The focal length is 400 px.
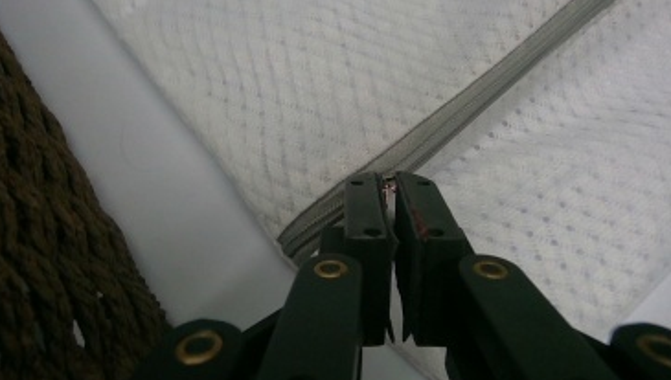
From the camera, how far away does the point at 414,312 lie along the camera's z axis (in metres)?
0.08

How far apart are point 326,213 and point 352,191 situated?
0.03 metres

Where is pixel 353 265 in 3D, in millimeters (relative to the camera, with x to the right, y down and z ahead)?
(3, 14, 73)

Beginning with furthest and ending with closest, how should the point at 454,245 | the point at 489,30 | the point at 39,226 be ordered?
the point at 489,30 → the point at 39,226 → the point at 454,245

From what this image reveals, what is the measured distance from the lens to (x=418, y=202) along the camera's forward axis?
0.09m

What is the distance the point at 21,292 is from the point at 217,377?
0.06 m

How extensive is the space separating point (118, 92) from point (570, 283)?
17.5 cm

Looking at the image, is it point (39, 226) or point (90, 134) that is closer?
point (39, 226)

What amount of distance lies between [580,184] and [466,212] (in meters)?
0.04

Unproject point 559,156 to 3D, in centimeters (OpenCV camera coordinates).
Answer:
(7.7, -1.1, 13.3)

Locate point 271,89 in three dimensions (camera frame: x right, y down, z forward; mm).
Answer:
(-24, -38, 149)

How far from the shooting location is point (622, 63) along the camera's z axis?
0.14 meters

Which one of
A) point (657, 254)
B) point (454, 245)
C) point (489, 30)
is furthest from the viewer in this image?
point (489, 30)

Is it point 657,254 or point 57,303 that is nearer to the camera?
point 57,303

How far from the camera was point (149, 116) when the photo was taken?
0.15 metres

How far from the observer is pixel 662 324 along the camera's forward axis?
11.7 centimetres

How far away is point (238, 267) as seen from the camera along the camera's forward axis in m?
0.13

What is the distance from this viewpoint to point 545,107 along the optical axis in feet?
0.46

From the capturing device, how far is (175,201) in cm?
14.1

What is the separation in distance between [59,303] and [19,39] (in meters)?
0.14

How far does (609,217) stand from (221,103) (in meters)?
0.14

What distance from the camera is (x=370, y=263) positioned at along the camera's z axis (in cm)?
7.9

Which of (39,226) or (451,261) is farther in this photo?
(39,226)
